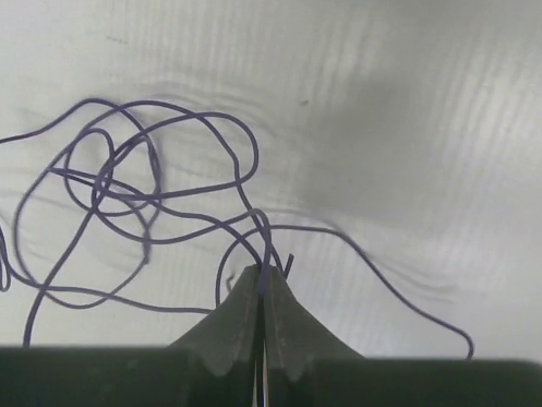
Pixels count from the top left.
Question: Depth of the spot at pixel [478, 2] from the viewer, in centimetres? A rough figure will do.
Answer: about 15 cm

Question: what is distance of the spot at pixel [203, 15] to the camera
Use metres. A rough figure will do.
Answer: about 0.17 m

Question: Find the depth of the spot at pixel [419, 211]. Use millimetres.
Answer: about 171 mm

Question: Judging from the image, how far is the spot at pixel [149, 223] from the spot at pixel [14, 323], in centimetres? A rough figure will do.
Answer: about 13 cm

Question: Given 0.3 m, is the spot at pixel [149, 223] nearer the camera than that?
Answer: yes

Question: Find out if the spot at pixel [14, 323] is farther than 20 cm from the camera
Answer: yes

